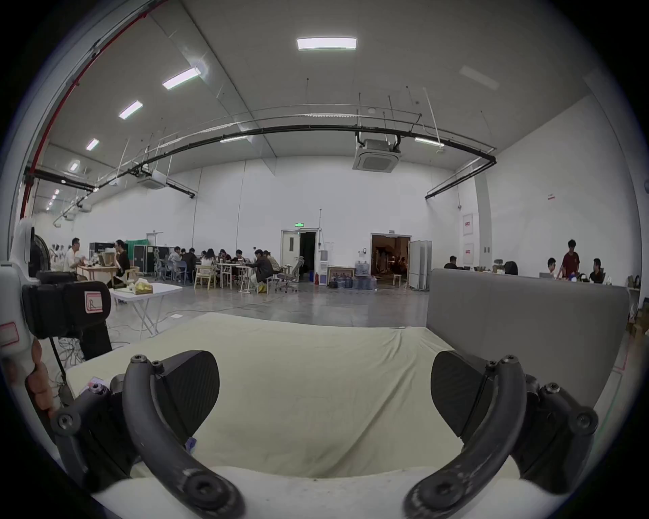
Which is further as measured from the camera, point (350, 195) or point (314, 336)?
point (350, 195)

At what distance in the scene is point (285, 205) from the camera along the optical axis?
6879 mm

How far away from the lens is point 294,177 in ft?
22.52

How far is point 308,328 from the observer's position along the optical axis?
4.820ft

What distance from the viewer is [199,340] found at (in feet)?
3.33

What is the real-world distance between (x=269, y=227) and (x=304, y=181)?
2.19m

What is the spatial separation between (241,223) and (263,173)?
7.117 ft

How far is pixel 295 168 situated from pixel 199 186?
4252 mm

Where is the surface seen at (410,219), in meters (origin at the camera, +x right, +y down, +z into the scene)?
(3.278, -1.533, 6.790)

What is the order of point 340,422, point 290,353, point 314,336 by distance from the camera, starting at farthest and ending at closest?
point 314,336 > point 290,353 > point 340,422

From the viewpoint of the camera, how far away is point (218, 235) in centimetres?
679.3

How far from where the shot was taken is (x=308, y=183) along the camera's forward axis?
6.87 metres

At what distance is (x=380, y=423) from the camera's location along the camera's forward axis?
495mm

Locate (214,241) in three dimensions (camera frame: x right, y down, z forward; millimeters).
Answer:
(-4363, -729, 6784)

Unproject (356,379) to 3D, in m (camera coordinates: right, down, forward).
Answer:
(0.149, 0.566, 0.788)

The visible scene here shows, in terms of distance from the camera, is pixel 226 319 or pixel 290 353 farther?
pixel 226 319

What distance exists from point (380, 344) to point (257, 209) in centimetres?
686.7

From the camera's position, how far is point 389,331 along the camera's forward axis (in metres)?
1.40

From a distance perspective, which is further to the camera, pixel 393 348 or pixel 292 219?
pixel 292 219

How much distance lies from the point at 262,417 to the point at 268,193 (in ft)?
24.07

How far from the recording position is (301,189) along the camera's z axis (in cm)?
687.3

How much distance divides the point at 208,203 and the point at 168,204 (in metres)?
2.21

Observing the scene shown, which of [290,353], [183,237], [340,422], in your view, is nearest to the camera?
[340,422]
